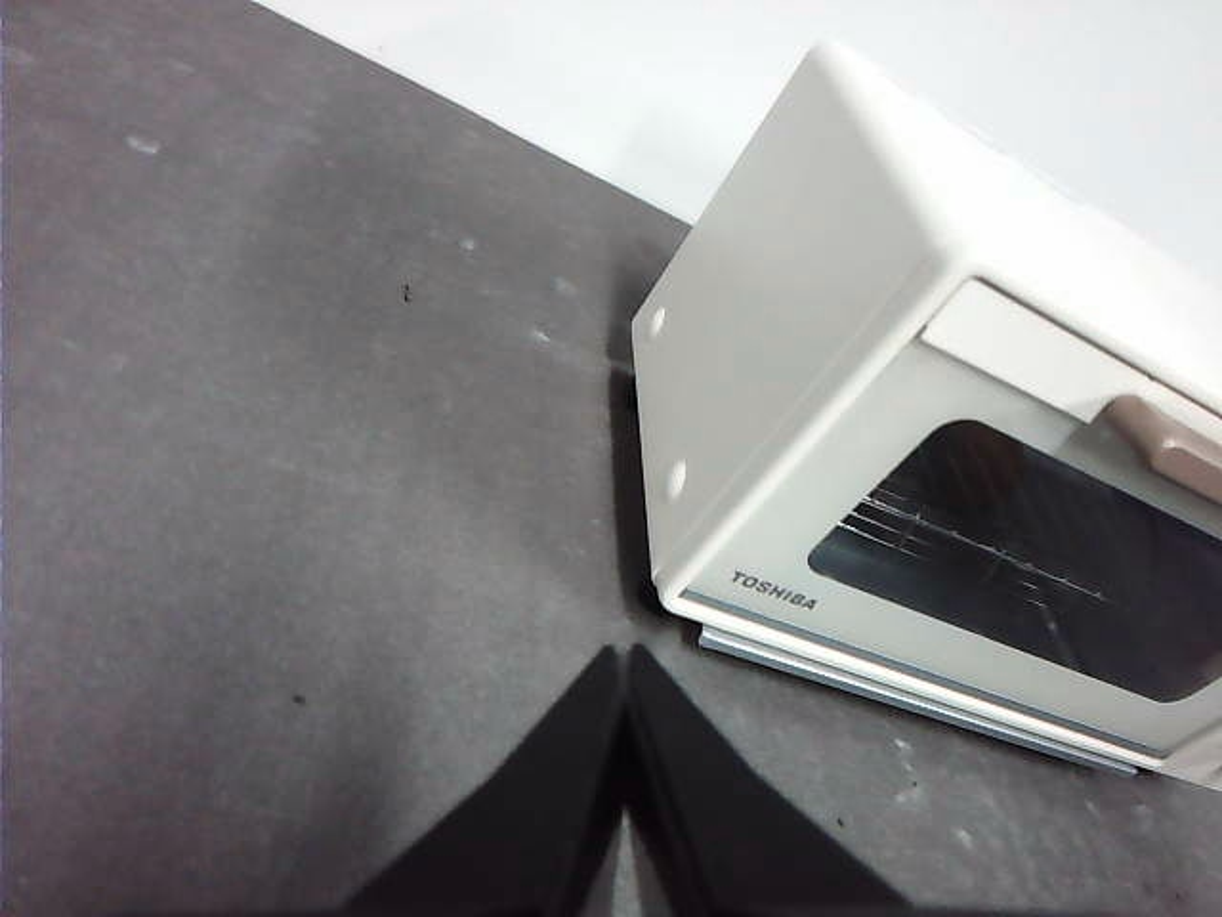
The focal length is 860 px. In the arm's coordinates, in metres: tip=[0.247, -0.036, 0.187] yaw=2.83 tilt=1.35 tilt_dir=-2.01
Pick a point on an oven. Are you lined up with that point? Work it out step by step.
Oven: at (917, 440)
Going straight down, the gripper lands: below the image
Error right in the image ≈ 0.120 m
Error up in the image ≈ 0.162 m
Image right, in the arm's axes = (cos(yaw), sin(yaw)) = (cos(2.83), sin(2.83)) = (-0.952, 0.307)
Image up, in the arm's axes = (-sin(yaw), cos(yaw)) = (-0.307, -0.952)
Move = error right * image right + error up * image up = 0.120 * (-0.952, 0.307) + 0.162 * (-0.307, -0.952) = (-0.164, -0.117) m
New position = tip + move = (0.247, -0.036) + (-0.164, -0.117) = (0.083, -0.153) m
Length of the move = sqrt((-0.164)^2 + (-0.117)^2) = 0.201 m
Lined up (within 0.02 m)? 0.201 >= 0.02, so no
